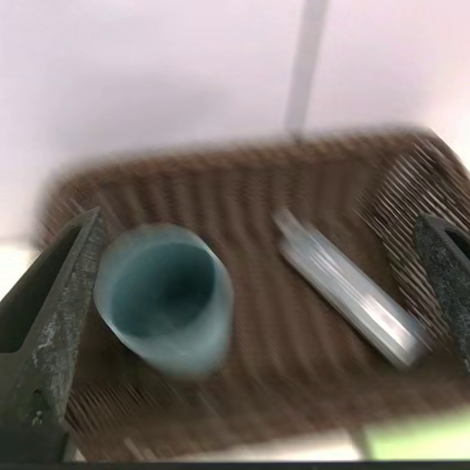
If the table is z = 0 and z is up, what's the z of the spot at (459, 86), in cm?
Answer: 12.5 cm
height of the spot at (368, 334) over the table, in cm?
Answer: 1.9 cm
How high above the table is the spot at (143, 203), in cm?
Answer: 6.0 cm
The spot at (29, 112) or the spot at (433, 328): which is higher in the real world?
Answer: The spot at (29, 112)
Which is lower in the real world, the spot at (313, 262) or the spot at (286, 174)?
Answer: The spot at (313, 262)
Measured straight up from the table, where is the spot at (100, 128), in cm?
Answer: 12.3 cm
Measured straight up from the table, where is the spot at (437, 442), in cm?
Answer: 0.0 cm
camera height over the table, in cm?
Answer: 34.7 cm
